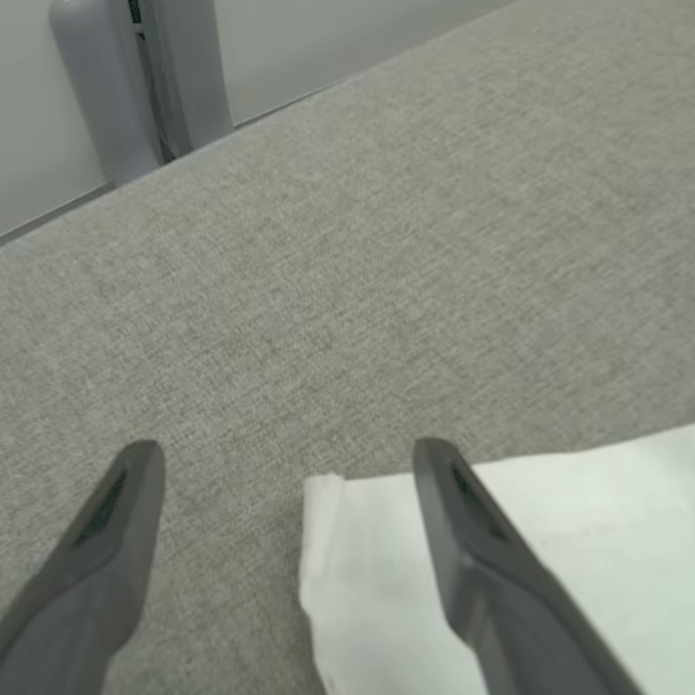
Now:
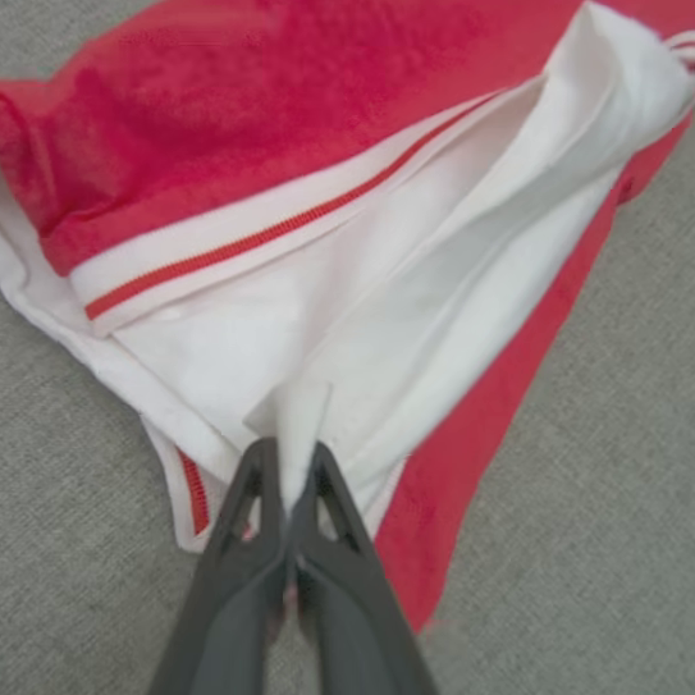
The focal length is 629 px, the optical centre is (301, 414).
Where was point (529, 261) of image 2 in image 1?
out of view
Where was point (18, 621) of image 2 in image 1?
out of view
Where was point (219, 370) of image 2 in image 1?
out of view
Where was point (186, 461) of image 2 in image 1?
out of view
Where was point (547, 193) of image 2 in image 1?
out of view
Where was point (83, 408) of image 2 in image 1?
out of view
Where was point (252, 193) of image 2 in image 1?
out of view
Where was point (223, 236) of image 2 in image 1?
out of view
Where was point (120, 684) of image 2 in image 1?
out of view
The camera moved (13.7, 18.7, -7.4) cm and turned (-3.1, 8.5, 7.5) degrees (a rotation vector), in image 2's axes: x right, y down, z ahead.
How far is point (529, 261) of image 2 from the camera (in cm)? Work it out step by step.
Same point in image 1: out of view, so can't triangulate
Depth ~ 13.4 cm
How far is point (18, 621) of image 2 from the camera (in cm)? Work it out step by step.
Same point in image 1: out of view, so can't triangulate
Depth ~ 13.6 cm
